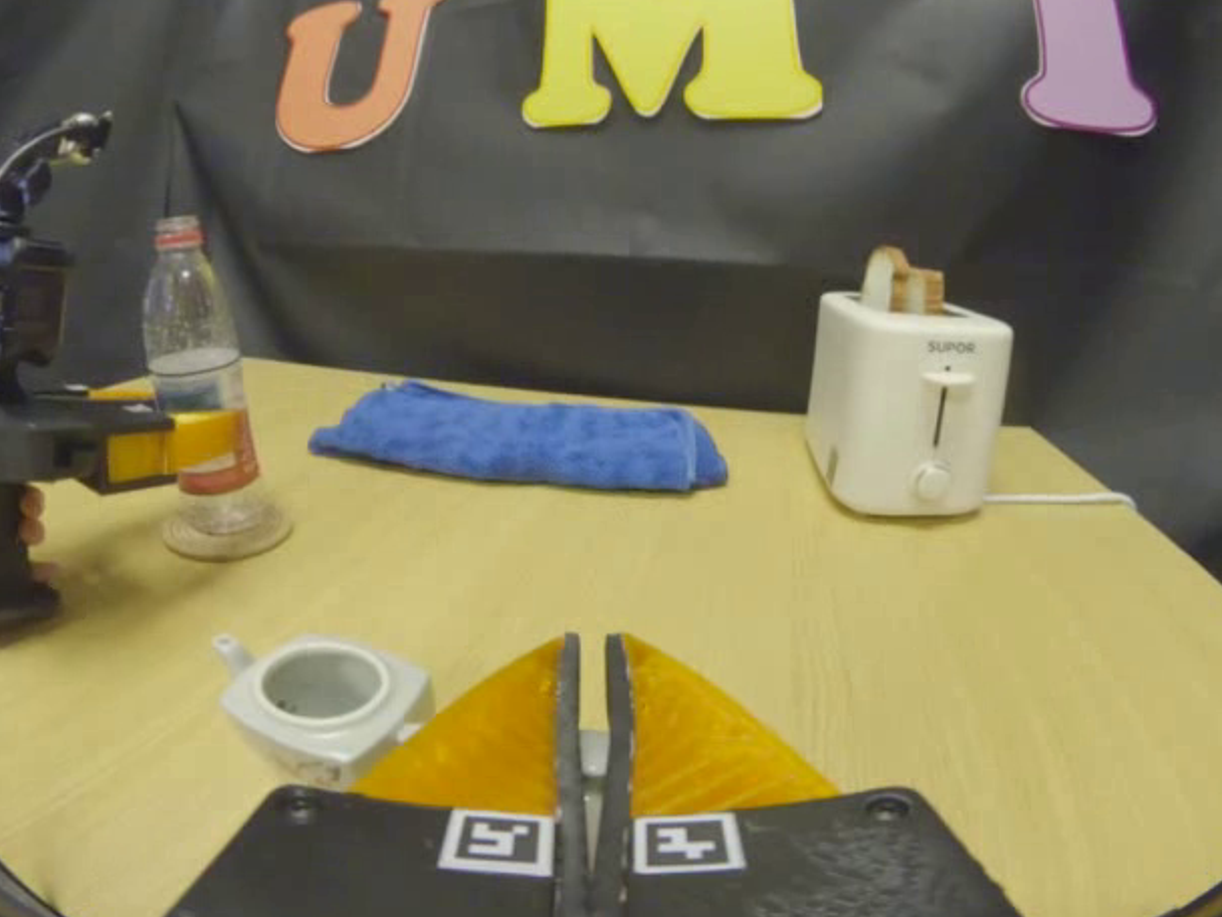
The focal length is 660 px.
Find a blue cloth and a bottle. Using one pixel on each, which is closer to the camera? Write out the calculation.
Blue cloth: pixel (591, 447), depth ~ 55.8 cm
Bottle: pixel (226, 521), depth ~ 38.1 cm
Comparison: 38.1 < 55.8
Closer: bottle
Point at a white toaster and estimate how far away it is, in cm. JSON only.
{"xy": [905, 367], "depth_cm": 42.6}
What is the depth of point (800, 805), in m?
0.071
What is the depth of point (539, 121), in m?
0.778
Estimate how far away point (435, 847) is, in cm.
6.3
